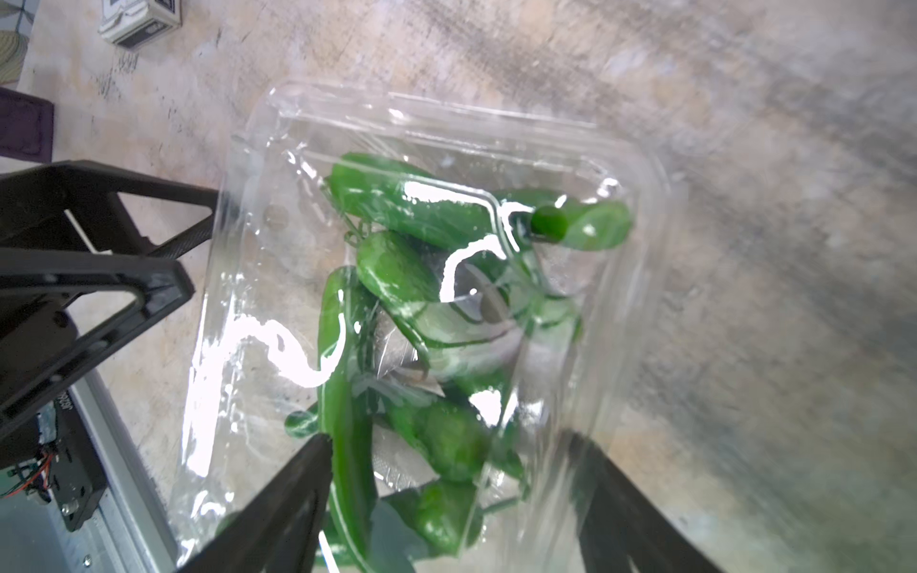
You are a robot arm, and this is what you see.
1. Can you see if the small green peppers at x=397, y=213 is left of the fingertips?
Yes
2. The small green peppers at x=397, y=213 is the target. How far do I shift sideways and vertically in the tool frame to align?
1.9 centimeters left and 5.4 centimeters up
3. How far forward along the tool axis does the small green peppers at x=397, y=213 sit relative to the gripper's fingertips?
5.1 centimeters
